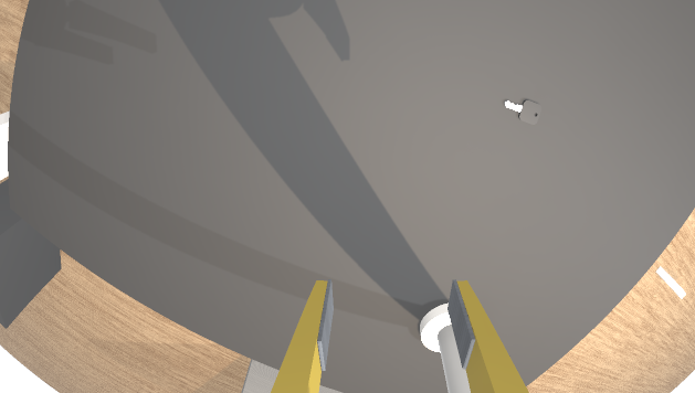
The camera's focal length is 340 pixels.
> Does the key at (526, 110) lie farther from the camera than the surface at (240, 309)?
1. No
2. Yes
1. No
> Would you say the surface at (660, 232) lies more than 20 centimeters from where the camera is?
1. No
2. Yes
2. Yes
